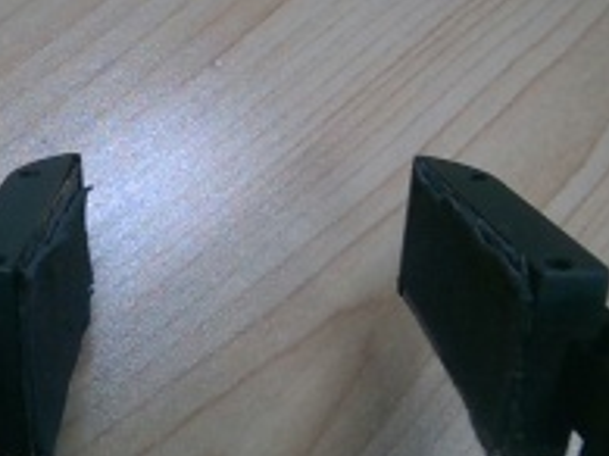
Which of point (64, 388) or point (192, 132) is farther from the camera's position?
point (192, 132)

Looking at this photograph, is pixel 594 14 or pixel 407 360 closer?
pixel 407 360

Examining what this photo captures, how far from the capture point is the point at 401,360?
0.400ft

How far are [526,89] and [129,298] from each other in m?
0.096

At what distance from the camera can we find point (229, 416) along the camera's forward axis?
109mm

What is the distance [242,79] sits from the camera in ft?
0.435

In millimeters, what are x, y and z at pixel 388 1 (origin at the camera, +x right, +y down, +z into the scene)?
(18, -49, 150)

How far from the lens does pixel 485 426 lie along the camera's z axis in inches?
3.43

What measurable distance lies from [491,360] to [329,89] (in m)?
0.071

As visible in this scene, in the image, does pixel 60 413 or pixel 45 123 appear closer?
pixel 60 413

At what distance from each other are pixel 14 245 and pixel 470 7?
120 millimetres

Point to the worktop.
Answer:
(245,32)

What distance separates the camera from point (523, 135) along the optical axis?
14.7cm

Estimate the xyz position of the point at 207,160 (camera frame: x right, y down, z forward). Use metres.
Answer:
(-0.018, -0.012, 0.124)

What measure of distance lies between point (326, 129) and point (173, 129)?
0.030 m

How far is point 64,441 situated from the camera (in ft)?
0.330

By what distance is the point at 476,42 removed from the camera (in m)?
0.153

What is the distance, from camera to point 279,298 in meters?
0.119
